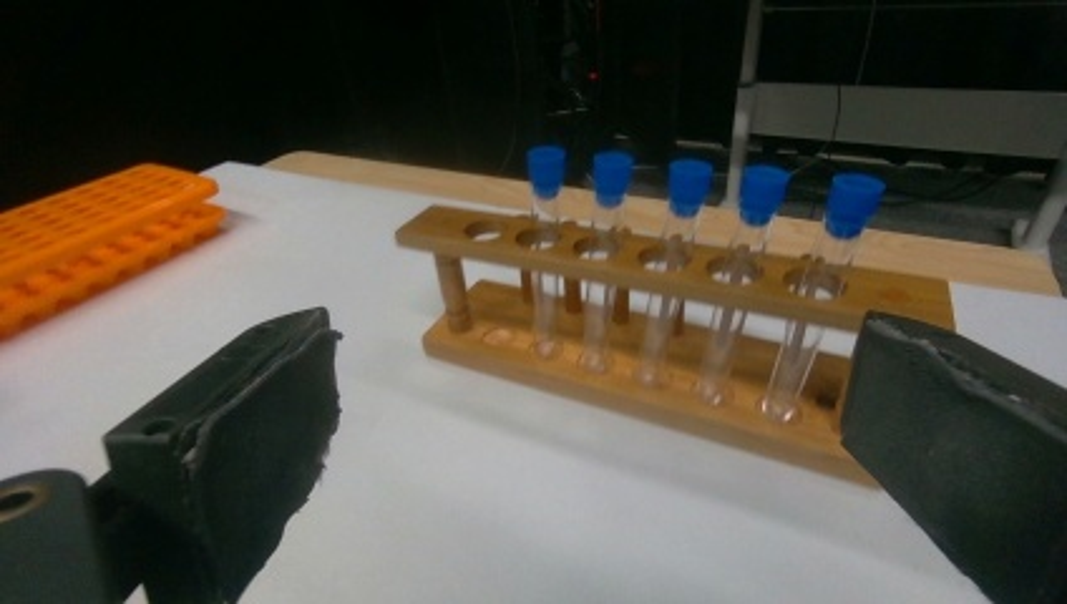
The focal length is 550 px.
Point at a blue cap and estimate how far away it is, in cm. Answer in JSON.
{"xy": [690, 169], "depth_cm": 21.3}
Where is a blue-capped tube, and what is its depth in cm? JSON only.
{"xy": [856, 190], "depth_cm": 18.7}
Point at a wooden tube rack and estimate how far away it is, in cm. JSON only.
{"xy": [479, 335], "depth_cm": 31.7}
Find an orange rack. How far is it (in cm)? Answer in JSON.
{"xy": [94, 232], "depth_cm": 41.5}
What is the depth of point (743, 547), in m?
0.214
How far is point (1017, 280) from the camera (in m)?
0.367
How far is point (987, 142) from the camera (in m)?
1.374
